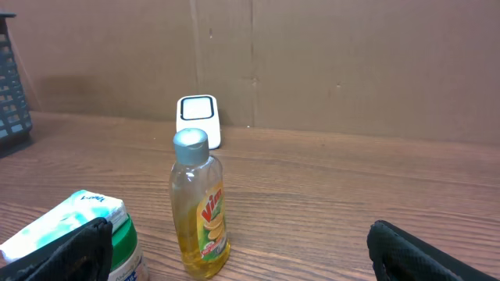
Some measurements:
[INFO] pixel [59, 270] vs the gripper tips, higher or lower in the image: Lower.
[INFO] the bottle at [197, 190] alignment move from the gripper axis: Left: 47 millimeters, then down: 69 millimeters.
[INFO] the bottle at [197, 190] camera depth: 233 millimeters.
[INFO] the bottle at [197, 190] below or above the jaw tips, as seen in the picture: Above.
